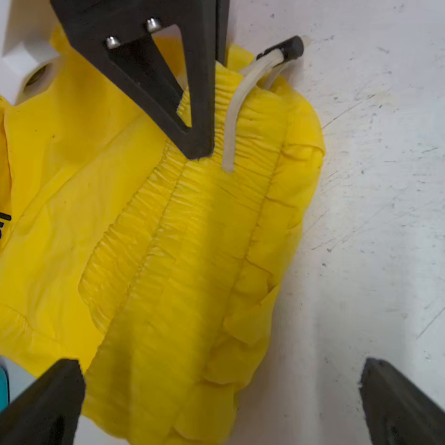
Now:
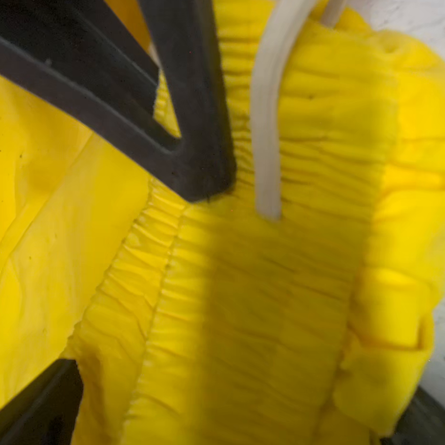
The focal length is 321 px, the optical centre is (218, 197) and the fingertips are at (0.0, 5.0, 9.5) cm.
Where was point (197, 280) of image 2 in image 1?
[190, 195]
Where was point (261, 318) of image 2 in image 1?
[218, 215]
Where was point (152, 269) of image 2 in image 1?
[160, 194]
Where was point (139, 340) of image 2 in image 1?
[148, 232]
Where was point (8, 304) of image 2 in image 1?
[40, 235]
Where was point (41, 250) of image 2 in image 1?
[75, 196]
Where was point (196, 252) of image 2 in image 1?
[190, 182]
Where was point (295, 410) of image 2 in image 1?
[230, 260]
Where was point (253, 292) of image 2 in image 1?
[216, 203]
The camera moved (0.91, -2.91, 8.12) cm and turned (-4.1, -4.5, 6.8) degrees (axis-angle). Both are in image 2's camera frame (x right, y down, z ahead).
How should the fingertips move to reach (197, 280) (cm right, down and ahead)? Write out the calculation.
Match in image 1: (190, 195)
Lens distortion: small
With the camera's turn undone = (190, 195) rotated by (4.1, 4.5, -6.8) degrees = (214, 174)
Disparity in y = 174 − 280 = -106 px
Pixels from centre = 174 − 197 = -23 px
Depth = (focal length × move down − pixels from centre × move ahead) / disparity = (321 × (-2.91) − (-23) × 8.12) / (-106) = (-934.11 − (-186.76)) / (-106) = -747.35 / (-106) = 7.1 cm
Right of the camera = (x − centre x) × depth / focal length = (197 − 218) × 7.1 / 321 = -0.5 cm
Down from the camera = (y − centre y) × depth / focal length = (280 − 197) × 7.1 / 321 = 1.8 cm
From the fingertips = (right, down, depth) − fingertips = (-0.5, 1.8, 7.1) − (0.0, 5.0, 9.5) = (-0.5, -3.2, -2.4) cm
Between the fingers? no
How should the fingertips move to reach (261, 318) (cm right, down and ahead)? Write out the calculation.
Match in image 1: (218, 215)
Lens distortion: small
With the camera's turn undone = (218, 215) rotated by (4.1, 4.5, -6.8) degrees = (244, 190)
Disparity in y = 190 − 318 = -128 px
Pixels from centre = 190 − 197 = -7 px
Depth = (focal length × move down − pixels from centre × move ahead) / disparity = (321 × (-2.91) − (-7) × 8.12) / (-128) = (-934.11 − (-56.84)) / (-128) = -877.27 / (-128) = 6.9 cm
Right of the camera ≈ 0.9 cm
Down from the camera ≈ 2.4 cm
From the fingertips = (right, down, depth) − fingertips = (0.9, 2.4, 6.9) − (0.0, 5.0, 9.5) = (0.9, -2.6, -2.6) cm
Between the fingers? no
